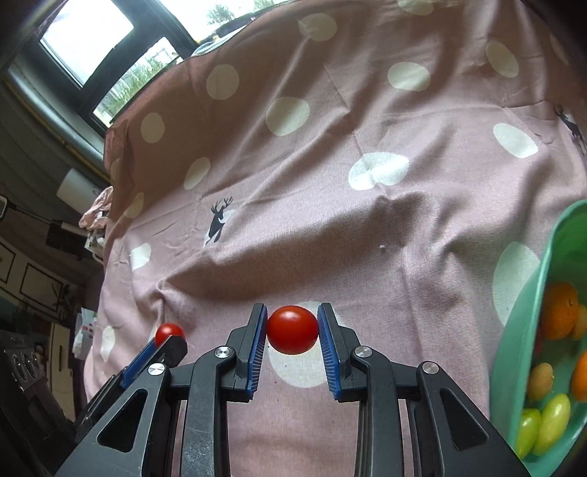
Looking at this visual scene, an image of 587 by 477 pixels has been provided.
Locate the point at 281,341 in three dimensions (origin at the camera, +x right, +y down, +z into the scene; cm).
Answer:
(-0.6, 4.7, 11.3)

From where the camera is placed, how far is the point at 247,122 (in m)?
0.317

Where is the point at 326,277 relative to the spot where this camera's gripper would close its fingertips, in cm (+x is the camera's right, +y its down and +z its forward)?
(2.6, -1.6, 5.1)

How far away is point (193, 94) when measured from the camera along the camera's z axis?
31.8 centimetres

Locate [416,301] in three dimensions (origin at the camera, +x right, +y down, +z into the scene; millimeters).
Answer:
(79, 31, 127)

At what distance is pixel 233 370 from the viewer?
0.074 meters

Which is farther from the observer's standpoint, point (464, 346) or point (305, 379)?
point (305, 379)

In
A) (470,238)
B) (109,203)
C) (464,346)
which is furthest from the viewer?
(109,203)

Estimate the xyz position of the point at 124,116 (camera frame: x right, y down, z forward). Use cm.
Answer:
(-39.0, -31.5, 34.6)

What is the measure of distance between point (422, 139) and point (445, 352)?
21.1 centimetres

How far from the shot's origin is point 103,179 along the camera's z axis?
773 millimetres

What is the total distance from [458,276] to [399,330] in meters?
0.054

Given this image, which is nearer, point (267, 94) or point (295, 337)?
point (295, 337)

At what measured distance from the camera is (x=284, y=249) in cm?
18.5

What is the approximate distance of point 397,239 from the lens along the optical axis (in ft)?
0.509

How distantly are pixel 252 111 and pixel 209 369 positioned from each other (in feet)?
1.202

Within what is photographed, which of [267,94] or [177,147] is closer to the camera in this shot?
[267,94]

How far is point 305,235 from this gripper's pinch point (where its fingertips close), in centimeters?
7.0

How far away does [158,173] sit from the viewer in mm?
405

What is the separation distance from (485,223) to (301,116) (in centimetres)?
26.4

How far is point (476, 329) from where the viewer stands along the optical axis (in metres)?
0.093

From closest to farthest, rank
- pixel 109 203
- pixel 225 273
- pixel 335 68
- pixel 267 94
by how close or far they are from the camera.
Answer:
pixel 225 273 < pixel 335 68 < pixel 267 94 < pixel 109 203

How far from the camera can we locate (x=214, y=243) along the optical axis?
216 mm

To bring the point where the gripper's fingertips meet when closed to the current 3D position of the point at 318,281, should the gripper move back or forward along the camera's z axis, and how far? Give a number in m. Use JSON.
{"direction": "forward", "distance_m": 0.054}

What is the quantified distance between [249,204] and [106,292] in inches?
14.66

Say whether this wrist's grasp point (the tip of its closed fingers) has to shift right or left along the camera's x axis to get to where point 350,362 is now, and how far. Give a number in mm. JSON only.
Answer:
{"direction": "right", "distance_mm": 21}

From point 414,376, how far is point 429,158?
202 mm
